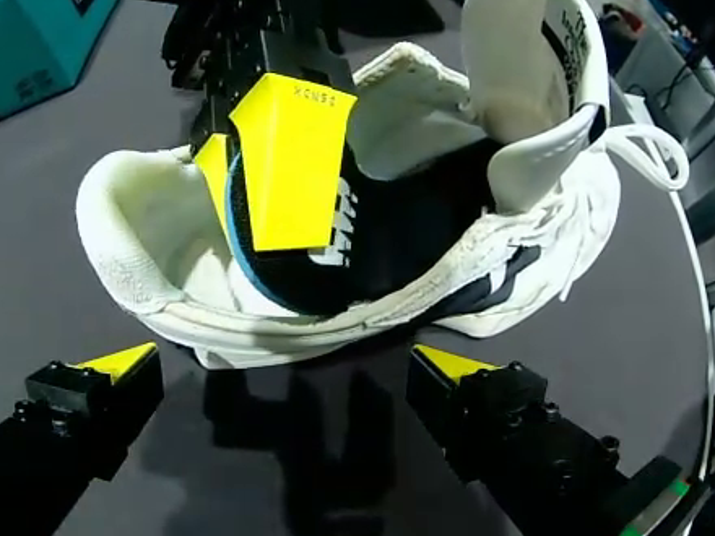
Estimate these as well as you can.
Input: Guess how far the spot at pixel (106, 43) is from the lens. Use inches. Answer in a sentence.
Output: It's roughly 9.5 inches from the lens.
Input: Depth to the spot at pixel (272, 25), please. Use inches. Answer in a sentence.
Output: The camera is 2.7 inches from the spot at pixel (272, 25).
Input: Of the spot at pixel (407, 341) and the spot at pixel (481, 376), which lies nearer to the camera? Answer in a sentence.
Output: The spot at pixel (481, 376) is in front.
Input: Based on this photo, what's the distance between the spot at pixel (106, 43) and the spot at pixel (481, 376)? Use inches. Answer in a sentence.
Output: I get 17.3 inches.
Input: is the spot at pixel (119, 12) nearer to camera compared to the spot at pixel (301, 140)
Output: nope
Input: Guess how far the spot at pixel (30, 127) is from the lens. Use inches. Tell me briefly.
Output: About 8.0 inches.
